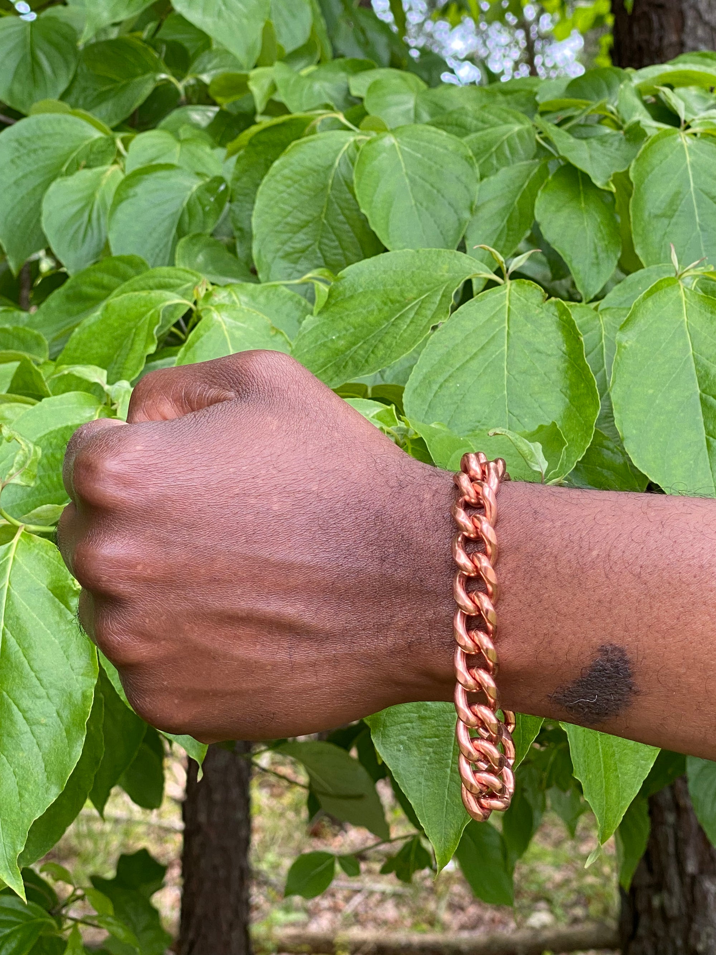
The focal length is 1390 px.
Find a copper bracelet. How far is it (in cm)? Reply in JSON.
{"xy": [478, 642], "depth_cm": 34.8}
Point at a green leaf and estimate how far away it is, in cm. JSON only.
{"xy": [507, 370], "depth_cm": 41.8}
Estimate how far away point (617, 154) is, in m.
0.50
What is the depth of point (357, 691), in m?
0.37
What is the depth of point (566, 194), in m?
0.50
